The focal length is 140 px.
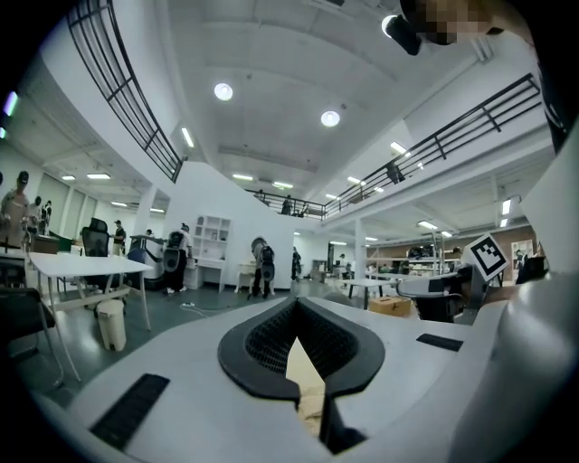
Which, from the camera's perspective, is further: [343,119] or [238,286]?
[343,119]

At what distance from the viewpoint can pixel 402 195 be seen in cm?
257.4

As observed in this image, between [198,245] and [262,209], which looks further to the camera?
[262,209]

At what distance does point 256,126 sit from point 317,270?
23.539ft

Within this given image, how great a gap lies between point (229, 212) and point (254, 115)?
3.901 m

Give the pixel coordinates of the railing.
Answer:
(118, 91)

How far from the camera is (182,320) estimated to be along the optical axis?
1341mm

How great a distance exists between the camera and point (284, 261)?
4081 mm

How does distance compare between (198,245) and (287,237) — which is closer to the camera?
(198,245)

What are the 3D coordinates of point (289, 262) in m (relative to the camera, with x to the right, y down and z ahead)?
(-0.130, 0.992, 4.127)

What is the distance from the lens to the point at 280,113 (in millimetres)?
4105

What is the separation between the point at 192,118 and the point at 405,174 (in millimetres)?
6741

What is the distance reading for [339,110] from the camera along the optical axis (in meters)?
3.711

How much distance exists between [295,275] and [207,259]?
411.3 centimetres

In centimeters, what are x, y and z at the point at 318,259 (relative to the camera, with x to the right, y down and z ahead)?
(127.1, 147.9, 689.9)

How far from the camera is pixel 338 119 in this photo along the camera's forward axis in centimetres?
321.4

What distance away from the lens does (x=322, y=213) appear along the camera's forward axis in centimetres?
644.8

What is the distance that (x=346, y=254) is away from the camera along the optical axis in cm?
728.3
